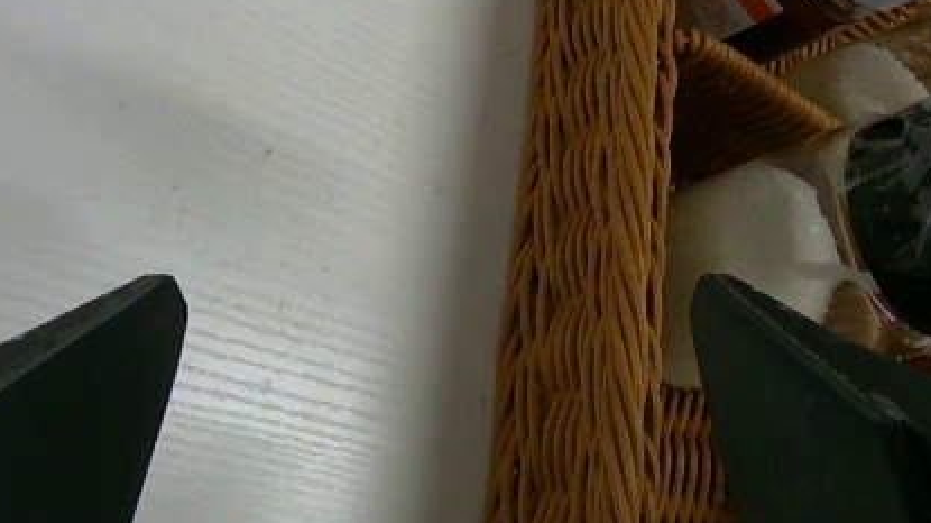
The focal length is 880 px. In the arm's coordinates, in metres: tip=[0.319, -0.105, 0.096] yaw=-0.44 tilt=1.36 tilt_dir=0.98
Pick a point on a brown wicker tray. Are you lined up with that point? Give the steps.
Brown wicker tray: at (609, 521)
Spot straight below the gripper: (239, 384)
Gap right in the picture: about 0.067 m
Gap up in the picture: about -0.032 m
Picture right, in the arm's axes = (cos(yaw), sin(yaw)) = (cos(-0.44), sin(-0.44)) = (0.905, -0.426)
Picture up, in the arm's axes = (-sin(yaw), cos(yaw)) = (0.426, 0.905)
Move = gap right * picture right + gap up * picture up = 0.067 * (0.905, -0.426) + (-0.032) * (0.426, 0.905) = (0.047, -0.058) m
Target = tip + move = (0.319, -0.105) + (0.047, -0.058) = (0.366, -0.163) m
Length of the move = sqrt(0.047^2 + (-0.058)^2) = 0.075 m
Lined up (within 0.02 m)? 0.075 >= 0.02, so no
